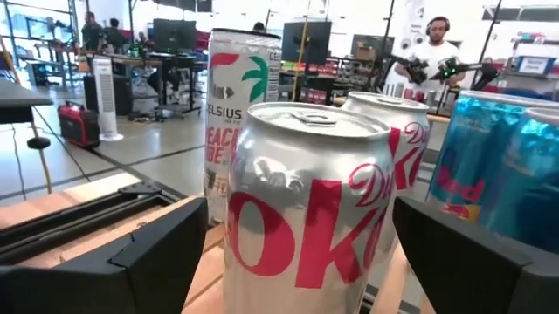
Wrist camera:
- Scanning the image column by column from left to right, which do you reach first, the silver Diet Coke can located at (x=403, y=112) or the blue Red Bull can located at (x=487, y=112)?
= the silver Diet Coke can
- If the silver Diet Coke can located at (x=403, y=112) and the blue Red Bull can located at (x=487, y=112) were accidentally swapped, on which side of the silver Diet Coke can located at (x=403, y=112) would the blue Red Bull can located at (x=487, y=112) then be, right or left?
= left
